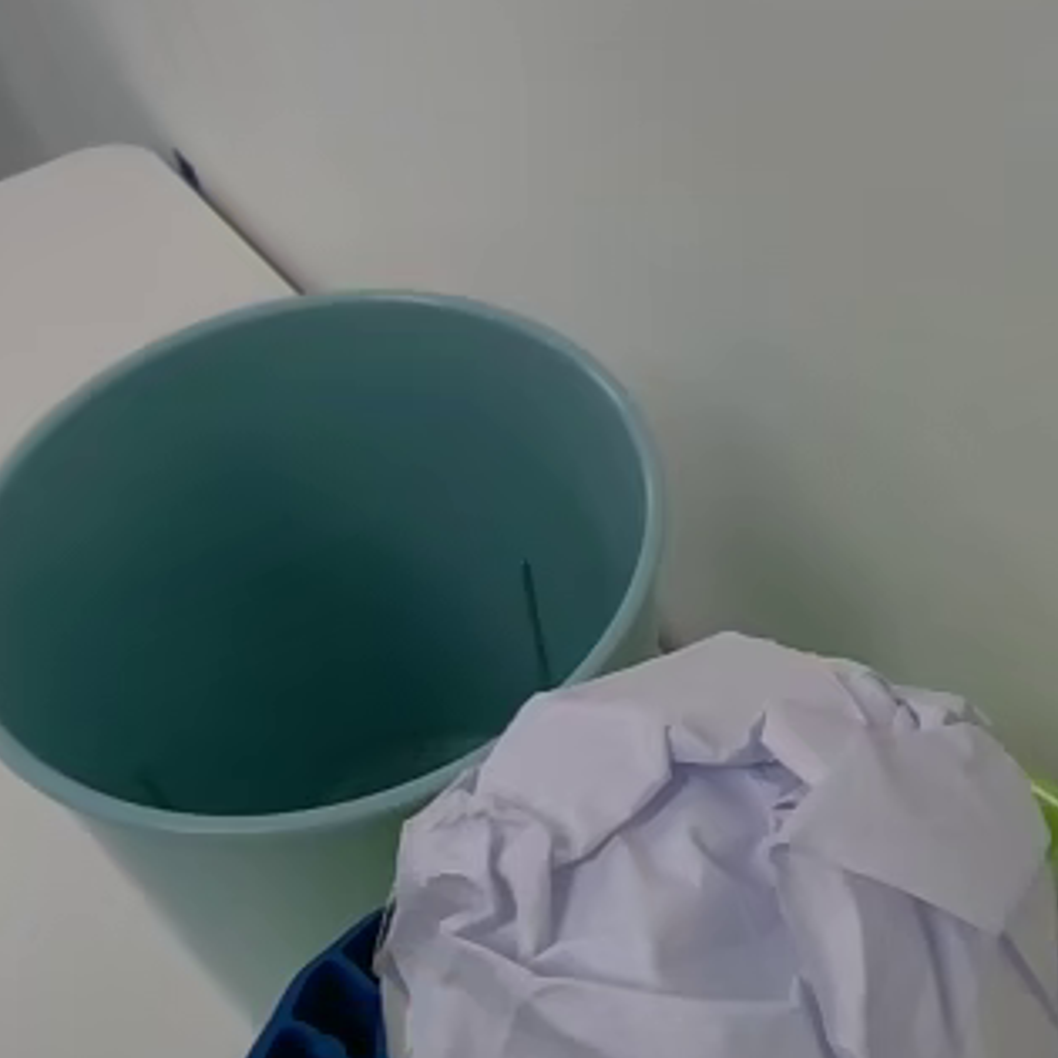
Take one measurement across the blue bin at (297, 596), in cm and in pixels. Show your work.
True span ≈ 16.6 cm
Edges: (5, 762), (593, 367)
Span in pixels = √((593 - 5)² + (762 - 367)²) = 708 px
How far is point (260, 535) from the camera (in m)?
0.416
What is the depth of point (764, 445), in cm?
43.0
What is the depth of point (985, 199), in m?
0.301
